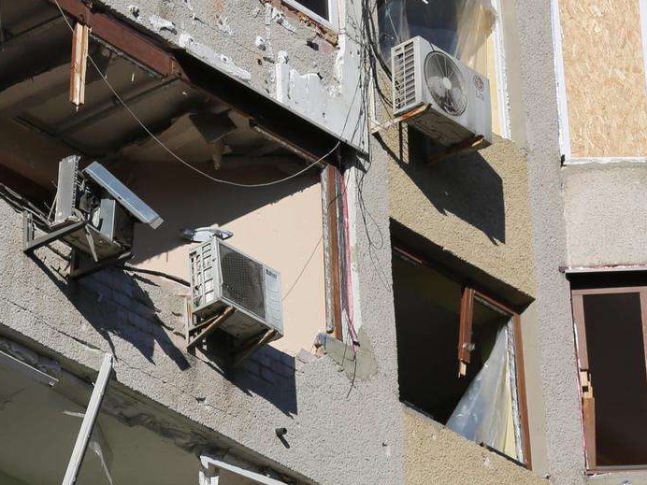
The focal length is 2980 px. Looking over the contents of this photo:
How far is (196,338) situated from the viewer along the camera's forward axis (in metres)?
17.8

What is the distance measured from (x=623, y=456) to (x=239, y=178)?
346 cm

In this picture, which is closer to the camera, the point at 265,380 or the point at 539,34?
the point at 265,380

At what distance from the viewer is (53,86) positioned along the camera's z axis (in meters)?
19.0

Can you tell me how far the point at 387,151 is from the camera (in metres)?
20.3

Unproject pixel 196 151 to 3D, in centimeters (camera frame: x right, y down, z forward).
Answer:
(-83, -60, 1957)

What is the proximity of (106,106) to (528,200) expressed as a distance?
3677 millimetres

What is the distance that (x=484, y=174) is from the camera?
21.2 metres

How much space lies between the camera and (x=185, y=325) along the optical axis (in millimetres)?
17820

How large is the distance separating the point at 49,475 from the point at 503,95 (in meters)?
5.17

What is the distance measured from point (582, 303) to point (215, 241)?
4321 millimetres

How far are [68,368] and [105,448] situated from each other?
4.08 ft

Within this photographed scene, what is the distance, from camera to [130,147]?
1973 cm

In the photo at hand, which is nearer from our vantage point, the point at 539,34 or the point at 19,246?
the point at 19,246

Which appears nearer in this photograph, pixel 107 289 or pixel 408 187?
pixel 107 289

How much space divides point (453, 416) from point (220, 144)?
8.82 feet

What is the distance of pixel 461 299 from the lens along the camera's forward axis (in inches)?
819

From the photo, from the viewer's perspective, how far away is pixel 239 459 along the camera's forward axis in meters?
18.0

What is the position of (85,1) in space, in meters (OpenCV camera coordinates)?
(-1.43, -1.45, 17.84)

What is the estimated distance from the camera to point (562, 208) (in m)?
21.6

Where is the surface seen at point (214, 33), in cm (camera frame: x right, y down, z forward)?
(-68, -132, 1871)
